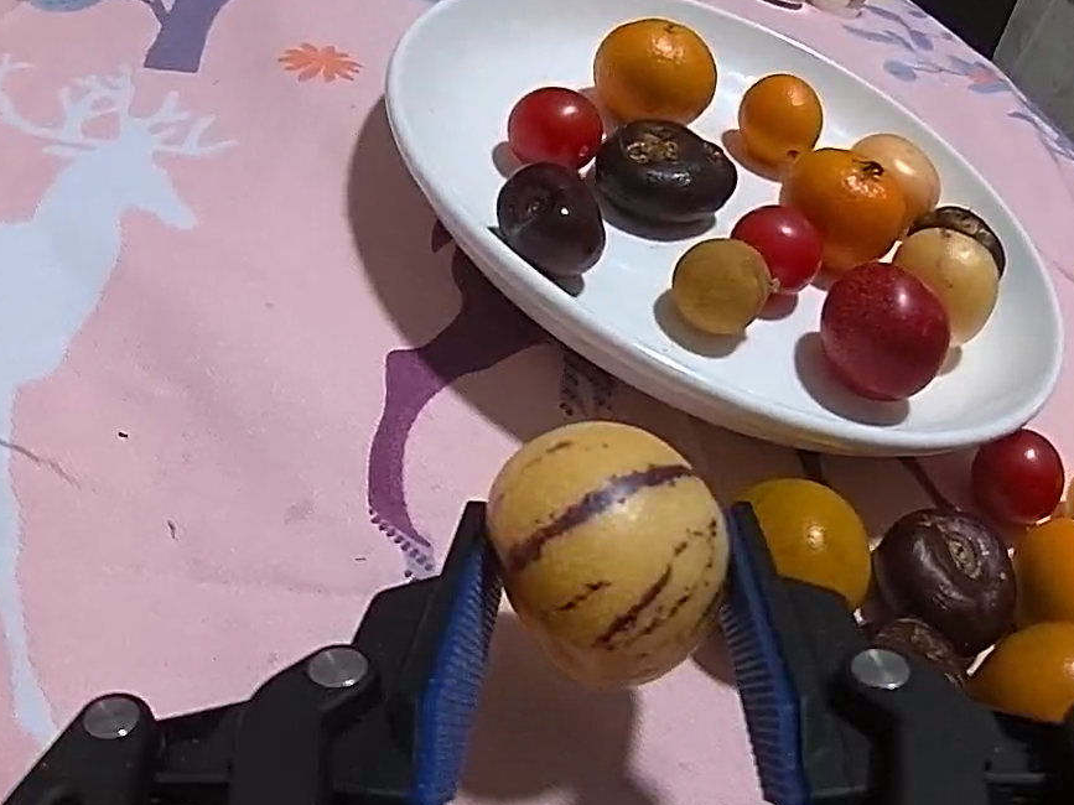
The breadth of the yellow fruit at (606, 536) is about 3.2cm.
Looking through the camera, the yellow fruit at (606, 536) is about 9.6cm away.
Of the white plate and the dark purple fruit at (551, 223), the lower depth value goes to the dark purple fruit.
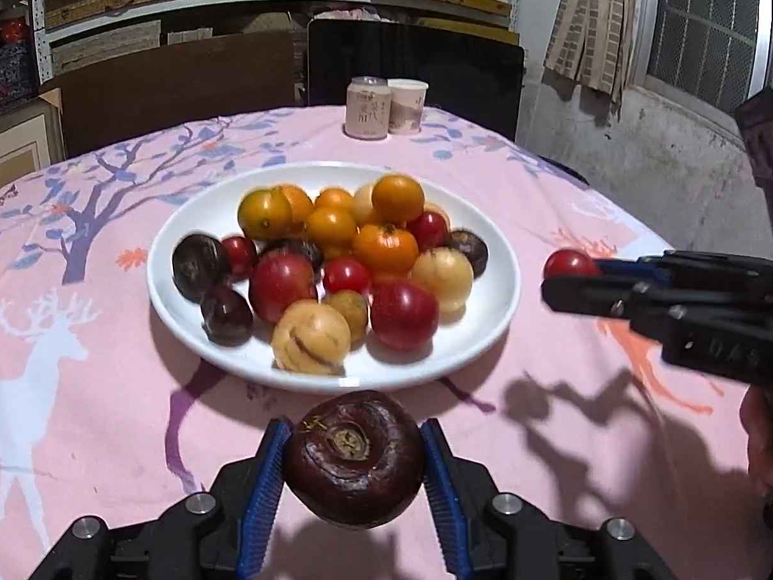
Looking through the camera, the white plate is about 20.5cm away.
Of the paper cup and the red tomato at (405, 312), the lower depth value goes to the red tomato.
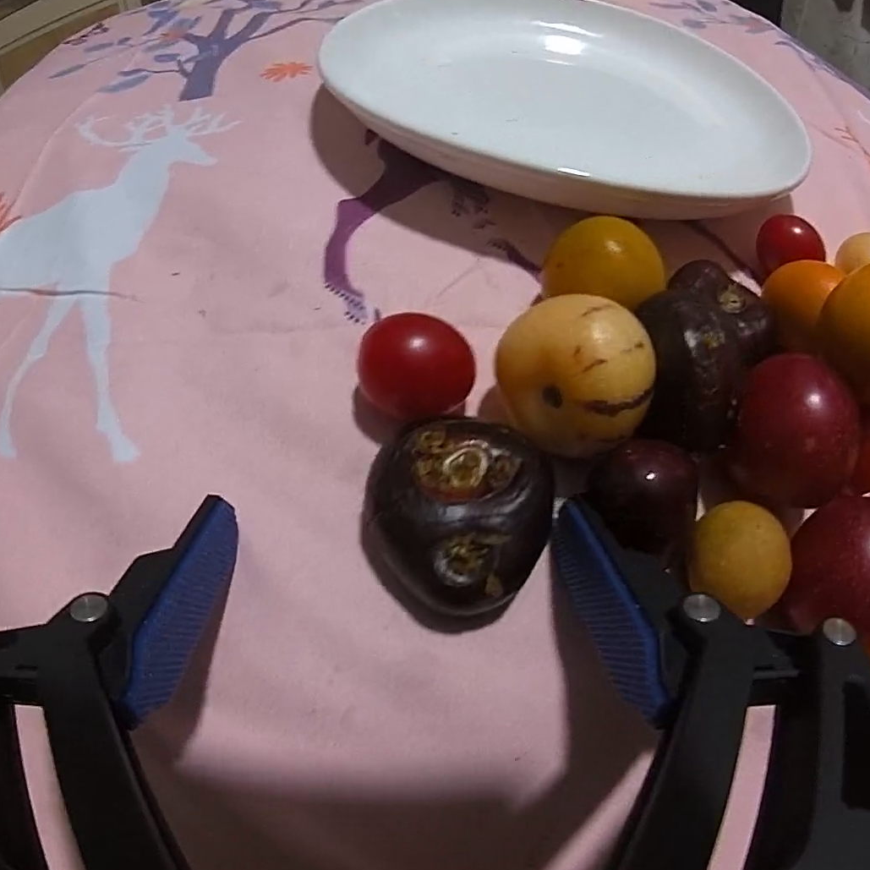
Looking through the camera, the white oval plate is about 23.8cm away.
